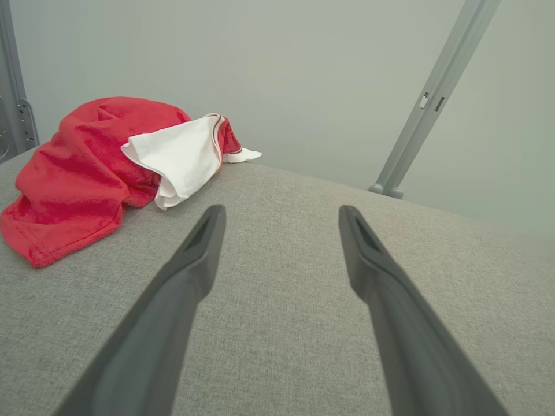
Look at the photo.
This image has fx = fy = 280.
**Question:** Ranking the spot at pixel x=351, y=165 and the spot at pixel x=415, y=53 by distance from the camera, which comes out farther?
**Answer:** spot at pixel x=351, y=165

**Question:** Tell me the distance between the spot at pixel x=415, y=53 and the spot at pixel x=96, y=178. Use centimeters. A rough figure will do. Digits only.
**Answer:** 66

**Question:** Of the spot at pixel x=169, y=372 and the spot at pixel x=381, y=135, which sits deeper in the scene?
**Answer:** spot at pixel x=381, y=135

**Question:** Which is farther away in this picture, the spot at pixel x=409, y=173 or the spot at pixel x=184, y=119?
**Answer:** spot at pixel x=409, y=173

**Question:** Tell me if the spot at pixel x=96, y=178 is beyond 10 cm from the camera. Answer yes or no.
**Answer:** Yes.

